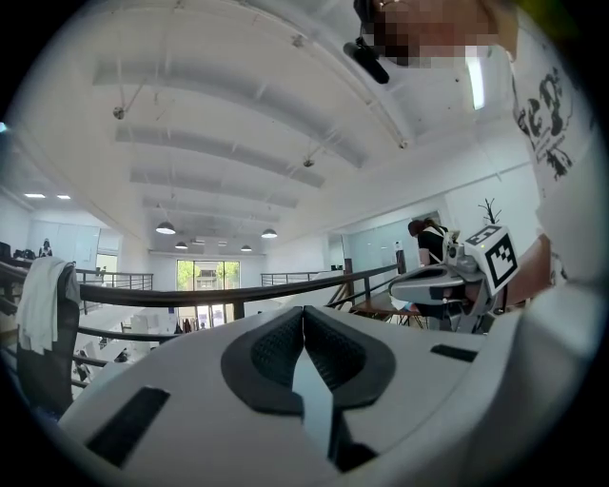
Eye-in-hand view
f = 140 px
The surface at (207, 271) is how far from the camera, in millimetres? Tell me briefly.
Along the camera's viewing axis, the surface at (207, 271) is 5507 millimetres out.
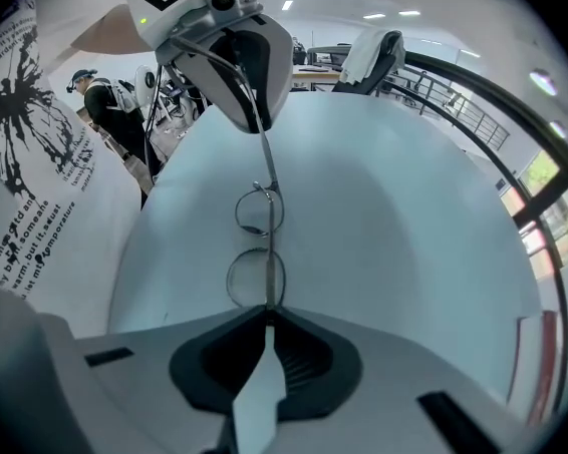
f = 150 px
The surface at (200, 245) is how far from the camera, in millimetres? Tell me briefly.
Along the camera's viewing axis, the surface at (200, 245) is 159 millimetres out.
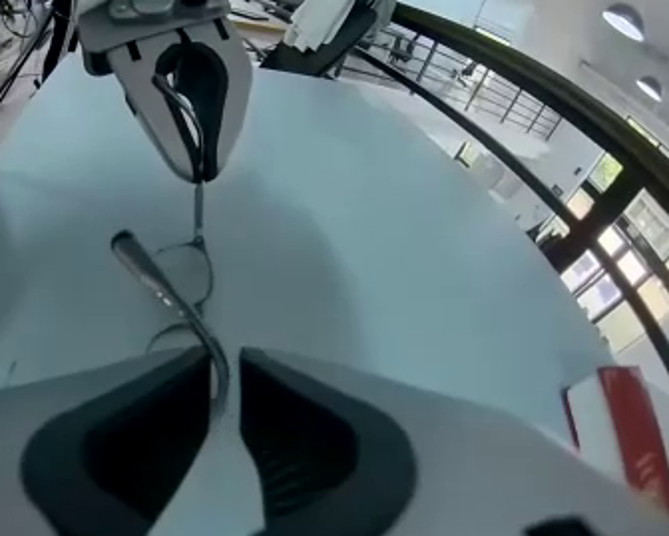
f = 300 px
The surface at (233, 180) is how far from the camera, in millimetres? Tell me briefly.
Along the camera's viewing axis, the surface at (233, 180) is 323 millimetres out.
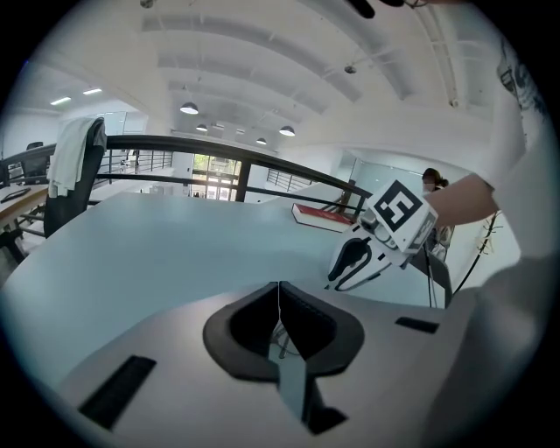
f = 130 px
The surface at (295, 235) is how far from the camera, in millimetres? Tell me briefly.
Along the camera's viewing axis, the surface at (295, 235) is 446 millimetres out.
